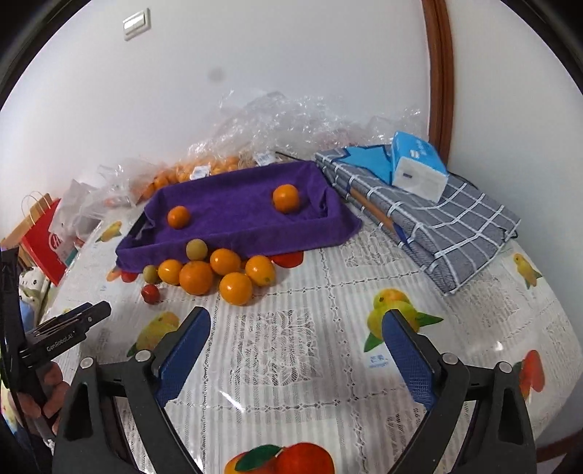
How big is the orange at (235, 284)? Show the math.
True size ≈ 3.3 cm
Edge pixels: (235, 272), (235, 305)
Size in pixels = 305 − 272 = 33 px
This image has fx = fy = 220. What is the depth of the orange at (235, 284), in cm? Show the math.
Distance = focal length × true size / size in pixels = 220 × 3.3 / 33 = 22.0 cm
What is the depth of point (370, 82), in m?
0.45
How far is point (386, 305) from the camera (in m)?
0.21
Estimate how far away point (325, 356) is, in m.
0.17
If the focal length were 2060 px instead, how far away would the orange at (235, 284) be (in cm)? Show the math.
Distance = focal length × true size / size in pixels = 2060 × 3.3 / 33 = 206.0 cm
